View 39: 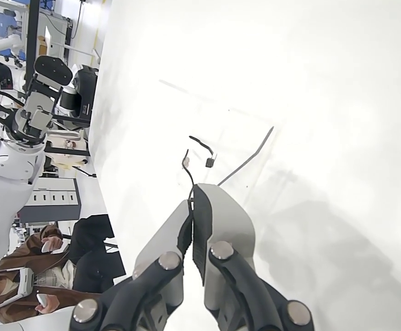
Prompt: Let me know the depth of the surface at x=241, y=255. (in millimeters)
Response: around 78 mm

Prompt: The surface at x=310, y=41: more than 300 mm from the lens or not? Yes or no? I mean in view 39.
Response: no

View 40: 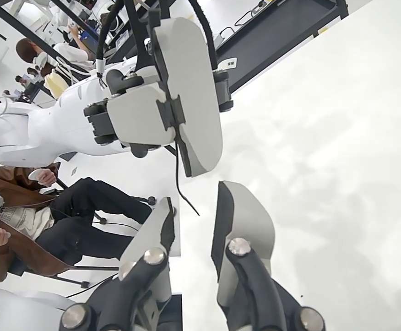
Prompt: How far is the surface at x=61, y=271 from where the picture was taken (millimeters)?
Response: around 937 mm

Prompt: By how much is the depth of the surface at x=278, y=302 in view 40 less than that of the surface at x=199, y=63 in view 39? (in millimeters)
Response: 161 mm

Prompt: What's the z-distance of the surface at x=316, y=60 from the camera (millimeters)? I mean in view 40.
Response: around 349 mm

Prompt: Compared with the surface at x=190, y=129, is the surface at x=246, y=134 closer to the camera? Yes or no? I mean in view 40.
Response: no

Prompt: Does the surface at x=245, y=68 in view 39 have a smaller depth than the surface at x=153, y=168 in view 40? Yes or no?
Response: yes

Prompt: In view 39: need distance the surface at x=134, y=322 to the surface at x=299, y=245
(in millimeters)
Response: around 108 mm

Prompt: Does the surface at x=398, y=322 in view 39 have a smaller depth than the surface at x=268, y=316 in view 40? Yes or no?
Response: no

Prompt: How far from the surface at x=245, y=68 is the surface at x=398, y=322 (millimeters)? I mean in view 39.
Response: around 180 mm

